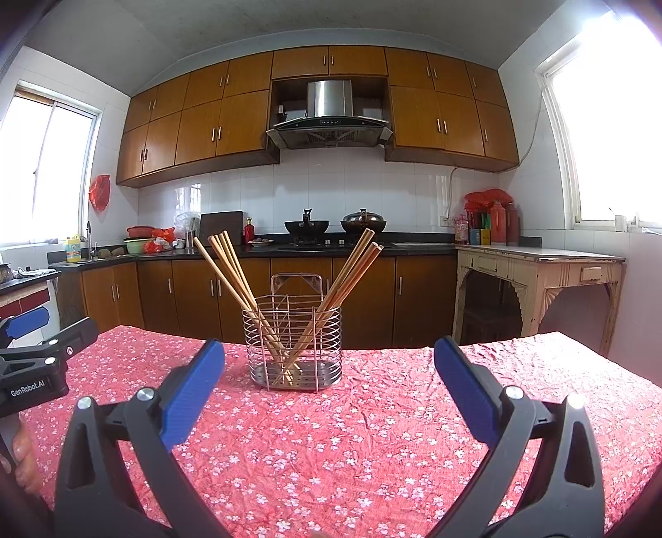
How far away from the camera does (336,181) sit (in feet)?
6.506

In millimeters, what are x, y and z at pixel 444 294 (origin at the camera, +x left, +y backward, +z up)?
(-728, -1494, -155)

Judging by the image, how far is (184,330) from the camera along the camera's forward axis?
5.285 ft

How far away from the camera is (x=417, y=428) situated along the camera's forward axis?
10.14 inches

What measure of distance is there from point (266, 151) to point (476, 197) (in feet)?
5.644

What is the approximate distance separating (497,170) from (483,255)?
1312 mm

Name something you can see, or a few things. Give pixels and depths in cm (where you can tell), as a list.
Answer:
- window (44,166)
- steel range hood (329,114): 161.0 cm
- black countertop (265,250): 150.4 cm
- red floral tablecloth (372,447): 23.5 cm
- sink faucet (89,235)
- round wire utensil holder (292,343)

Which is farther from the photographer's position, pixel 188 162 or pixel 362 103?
pixel 362 103

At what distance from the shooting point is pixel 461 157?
1.648 metres

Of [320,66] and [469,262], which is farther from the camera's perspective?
[320,66]

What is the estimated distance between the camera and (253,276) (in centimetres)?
152.5

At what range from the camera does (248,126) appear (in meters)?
1.585

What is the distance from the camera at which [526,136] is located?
4.406 feet

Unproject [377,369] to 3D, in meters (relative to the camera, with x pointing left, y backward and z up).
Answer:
(-0.085, -0.420, -0.175)

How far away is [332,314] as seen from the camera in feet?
1.153

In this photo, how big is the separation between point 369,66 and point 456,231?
1.521m

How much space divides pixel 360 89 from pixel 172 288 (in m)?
2.141
